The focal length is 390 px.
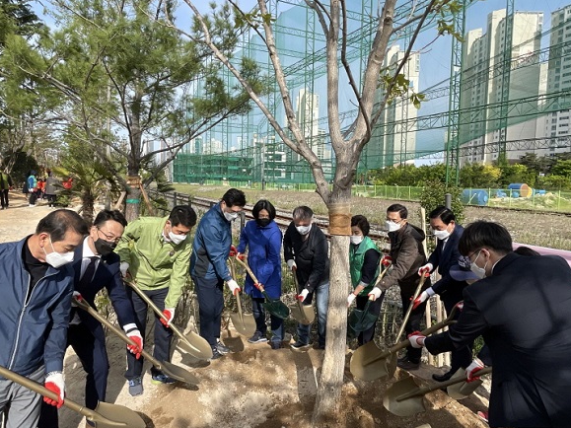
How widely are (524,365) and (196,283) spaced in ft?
9.07

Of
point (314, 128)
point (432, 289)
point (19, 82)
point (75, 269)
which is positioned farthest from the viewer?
point (314, 128)

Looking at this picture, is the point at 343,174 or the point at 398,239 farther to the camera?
the point at 398,239

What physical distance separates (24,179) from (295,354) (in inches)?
1012

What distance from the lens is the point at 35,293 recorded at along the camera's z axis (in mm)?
2009

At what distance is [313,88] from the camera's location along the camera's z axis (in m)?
34.7

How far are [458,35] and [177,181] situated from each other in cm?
5053

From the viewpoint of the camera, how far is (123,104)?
511 cm

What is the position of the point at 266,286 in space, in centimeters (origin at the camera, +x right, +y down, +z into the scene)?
(-20, 77, 420)

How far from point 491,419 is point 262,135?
44.6 m

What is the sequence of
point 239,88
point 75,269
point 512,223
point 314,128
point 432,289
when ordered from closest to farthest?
point 75,269
point 432,289
point 239,88
point 512,223
point 314,128

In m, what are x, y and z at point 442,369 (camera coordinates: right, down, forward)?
(1.51, 1.49, 3.81)

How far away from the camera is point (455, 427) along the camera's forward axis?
285 centimetres

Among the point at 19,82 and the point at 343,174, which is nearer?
the point at 343,174

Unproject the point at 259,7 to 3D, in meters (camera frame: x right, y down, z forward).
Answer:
(-0.17, -1.37, 2.61)

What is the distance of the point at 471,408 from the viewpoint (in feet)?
10.6

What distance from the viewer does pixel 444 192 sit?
6.56 m

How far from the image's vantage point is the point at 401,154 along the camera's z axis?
31933 millimetres

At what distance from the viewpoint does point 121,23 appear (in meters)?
4.46

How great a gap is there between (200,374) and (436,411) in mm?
2003

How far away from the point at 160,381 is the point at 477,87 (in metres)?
30.8

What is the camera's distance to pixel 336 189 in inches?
104
